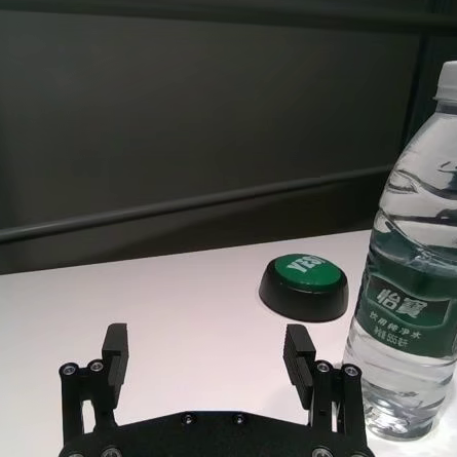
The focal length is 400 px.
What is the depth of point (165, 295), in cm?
40.5
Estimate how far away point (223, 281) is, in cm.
42.9
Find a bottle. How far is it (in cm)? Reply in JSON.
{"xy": [439, 224], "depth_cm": 18.1}
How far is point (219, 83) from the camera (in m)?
0.913
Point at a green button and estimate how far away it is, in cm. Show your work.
Pixel: (308, 272)
Opposite edges: (275, 268), (341, 276)
Apparent span = √((341 − 275)² + (276 − 268)²) = 66 px
Physical span ≈ 6.0 cm
Depth = focal length × physical span / apparent span = 400 × 6.0 / 66 = 36.4 cm
